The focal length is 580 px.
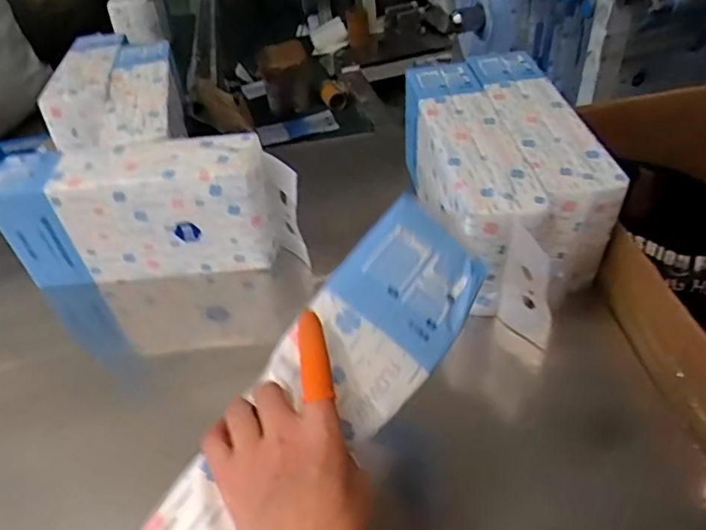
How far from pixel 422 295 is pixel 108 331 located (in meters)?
0.608

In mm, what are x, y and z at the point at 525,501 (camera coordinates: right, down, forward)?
(231, 316, 783)

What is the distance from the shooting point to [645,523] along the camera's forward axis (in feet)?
2.445

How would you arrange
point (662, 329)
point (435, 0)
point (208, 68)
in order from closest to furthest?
point (662, 329), point (208, 68), point (435, 0)

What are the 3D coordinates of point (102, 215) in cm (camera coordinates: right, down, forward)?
(-30.1, -6.0, 70.0)

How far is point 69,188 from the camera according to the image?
679mm

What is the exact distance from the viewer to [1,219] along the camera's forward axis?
0.696 m

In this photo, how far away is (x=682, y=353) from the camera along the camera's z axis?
1.909 ft

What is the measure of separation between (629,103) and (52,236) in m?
0.861

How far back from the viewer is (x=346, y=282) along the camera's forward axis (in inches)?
15.56

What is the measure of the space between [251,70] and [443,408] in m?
2.389

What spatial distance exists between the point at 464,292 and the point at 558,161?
0.322 m

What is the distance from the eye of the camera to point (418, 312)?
40.1 centimetres

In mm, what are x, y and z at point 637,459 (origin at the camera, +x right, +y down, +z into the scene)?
(360, 247, 743)

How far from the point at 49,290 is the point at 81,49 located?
42.4 centimetres

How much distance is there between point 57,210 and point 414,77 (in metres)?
0.480

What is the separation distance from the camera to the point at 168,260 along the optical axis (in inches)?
29.95

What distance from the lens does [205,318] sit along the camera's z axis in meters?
0.852

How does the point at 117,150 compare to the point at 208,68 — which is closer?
the point at 117,150

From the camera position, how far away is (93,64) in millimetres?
903

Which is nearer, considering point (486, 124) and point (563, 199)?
point (563, 199)

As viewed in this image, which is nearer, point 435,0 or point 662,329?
point 662,329

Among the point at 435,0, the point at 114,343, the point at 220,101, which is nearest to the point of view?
the point at 114,343
